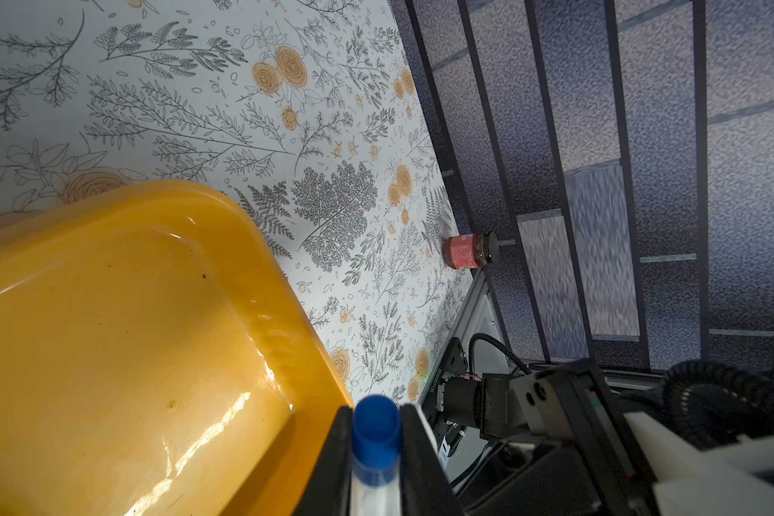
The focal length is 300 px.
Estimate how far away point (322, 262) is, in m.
0.322
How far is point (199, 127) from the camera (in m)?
0.236
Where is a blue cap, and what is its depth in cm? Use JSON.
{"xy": [378, 414], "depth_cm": 8.2}
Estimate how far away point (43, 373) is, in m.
0.158
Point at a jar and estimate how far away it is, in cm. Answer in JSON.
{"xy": [467, 250], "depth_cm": 50.9}
